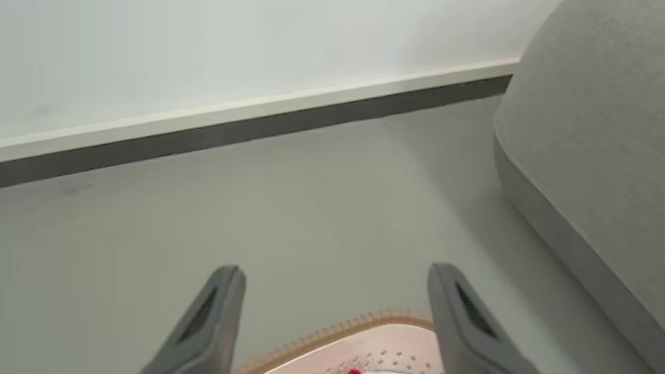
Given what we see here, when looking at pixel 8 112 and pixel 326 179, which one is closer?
pixel 8 112

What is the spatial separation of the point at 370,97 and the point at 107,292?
18.47 inches

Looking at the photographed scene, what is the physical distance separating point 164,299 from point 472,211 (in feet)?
1.39

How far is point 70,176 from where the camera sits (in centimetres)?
61.3

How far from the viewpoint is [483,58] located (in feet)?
2.58

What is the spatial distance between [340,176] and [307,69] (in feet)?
0.51

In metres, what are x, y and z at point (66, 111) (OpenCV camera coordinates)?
(-0.325, -0.092, 0.560)

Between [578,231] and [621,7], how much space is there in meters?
0.22

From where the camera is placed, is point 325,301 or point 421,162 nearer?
point 325,301

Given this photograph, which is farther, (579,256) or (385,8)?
(385,8)

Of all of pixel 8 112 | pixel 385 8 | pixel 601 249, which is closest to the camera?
pixel 601 249

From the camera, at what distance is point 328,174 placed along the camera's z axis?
2.211 ft

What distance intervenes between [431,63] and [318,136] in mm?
214

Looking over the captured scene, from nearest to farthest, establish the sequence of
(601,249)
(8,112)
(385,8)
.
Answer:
(601,249)
(8,112)
(385,8)

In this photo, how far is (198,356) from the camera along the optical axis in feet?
0.26

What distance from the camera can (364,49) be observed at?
0.68 metres

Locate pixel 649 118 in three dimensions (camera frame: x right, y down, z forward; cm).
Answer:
(27.6, -6.0, 40.5)

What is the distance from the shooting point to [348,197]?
2.118 ft

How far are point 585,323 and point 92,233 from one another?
61.3 cm

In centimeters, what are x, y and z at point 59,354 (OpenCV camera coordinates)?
(-28.2, 17.1, 44.2)

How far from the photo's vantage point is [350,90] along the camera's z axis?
0.70 meters

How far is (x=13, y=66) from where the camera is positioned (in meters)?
0.50

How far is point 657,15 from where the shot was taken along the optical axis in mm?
408
